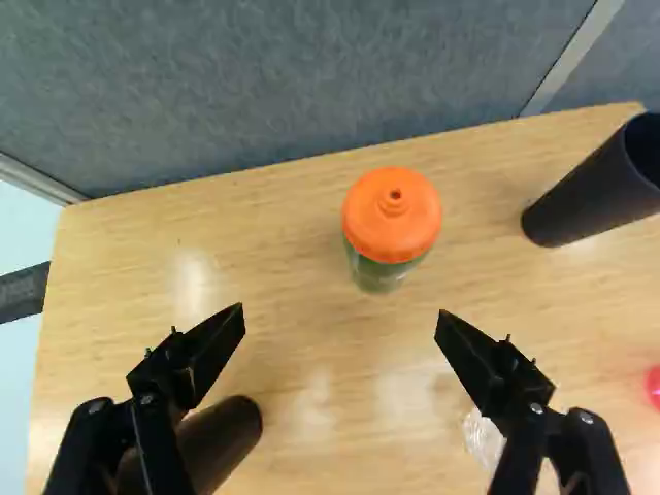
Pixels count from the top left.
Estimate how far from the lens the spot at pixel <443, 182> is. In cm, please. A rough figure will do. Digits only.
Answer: 40
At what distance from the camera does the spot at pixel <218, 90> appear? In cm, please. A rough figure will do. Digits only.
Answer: 32
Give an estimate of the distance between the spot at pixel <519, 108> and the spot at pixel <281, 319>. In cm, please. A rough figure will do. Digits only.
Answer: 54
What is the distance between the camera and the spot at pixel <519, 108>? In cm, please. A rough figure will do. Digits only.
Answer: 43
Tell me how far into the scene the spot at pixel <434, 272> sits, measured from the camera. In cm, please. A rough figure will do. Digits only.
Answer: 36
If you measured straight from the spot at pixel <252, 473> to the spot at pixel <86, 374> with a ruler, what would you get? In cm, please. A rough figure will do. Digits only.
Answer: 30
